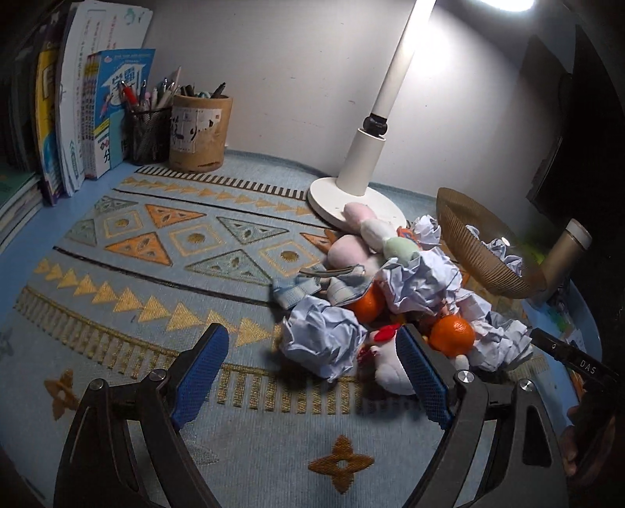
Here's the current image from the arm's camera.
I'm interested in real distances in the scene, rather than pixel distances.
Measure the straight-line distance from point 151,217 to point 320,140. Round it. approximately 30 centimetres
Measure the straight-line distance from point 327,199 to point 375,422. Round it. approximately 28 centimetres
Measure the straight-line distance from point 244,154 to point 473,403. Round it. approximately 45 centimetres
Tell me if point 320,140 is nearer to the camera than 90 centimetres. yep
How far away from the viewer does point 473,403 sit? Round it. approximately 5 centimetres
Is point 375,422 more distant from the camera than 11 centimetres? yep
